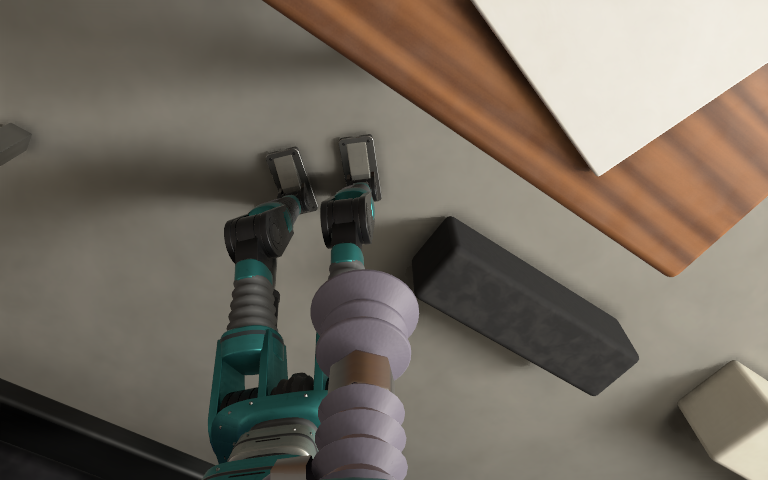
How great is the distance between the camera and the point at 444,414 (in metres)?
1.979

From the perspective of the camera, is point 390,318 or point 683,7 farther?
point 683,7

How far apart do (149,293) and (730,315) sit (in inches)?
73.90

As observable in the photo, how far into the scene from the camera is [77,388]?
191.7cm

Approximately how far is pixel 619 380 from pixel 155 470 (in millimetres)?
1557

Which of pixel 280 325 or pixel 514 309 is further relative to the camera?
pixel 280 325

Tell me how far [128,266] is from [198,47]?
725 mm

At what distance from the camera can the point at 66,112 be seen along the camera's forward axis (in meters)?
1.419

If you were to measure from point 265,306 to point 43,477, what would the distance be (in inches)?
17.46

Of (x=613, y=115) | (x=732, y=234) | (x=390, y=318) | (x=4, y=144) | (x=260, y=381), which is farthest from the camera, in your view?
(x=732, y=234)

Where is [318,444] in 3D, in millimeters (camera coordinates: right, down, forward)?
(-11, 36, 94)

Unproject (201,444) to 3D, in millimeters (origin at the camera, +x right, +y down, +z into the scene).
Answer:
(-701, 785, 2063)

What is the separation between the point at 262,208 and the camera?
3.902 feet

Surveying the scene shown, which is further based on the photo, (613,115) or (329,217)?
(329,217)

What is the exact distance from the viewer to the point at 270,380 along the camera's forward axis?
89.3 centimetres

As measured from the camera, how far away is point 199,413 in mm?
1979

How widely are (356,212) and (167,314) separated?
1.006 m

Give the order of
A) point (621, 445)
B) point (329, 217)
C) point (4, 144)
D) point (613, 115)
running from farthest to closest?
point (621, 445), point (4, 144), point (329, 217), point (613, 115)

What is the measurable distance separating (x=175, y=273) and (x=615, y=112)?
145.9 cm

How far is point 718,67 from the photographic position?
507mm

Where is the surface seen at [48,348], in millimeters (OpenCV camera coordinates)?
(-1140, 369, 1825)

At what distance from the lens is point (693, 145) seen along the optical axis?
1.844 ft

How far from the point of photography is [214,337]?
5.903 feet
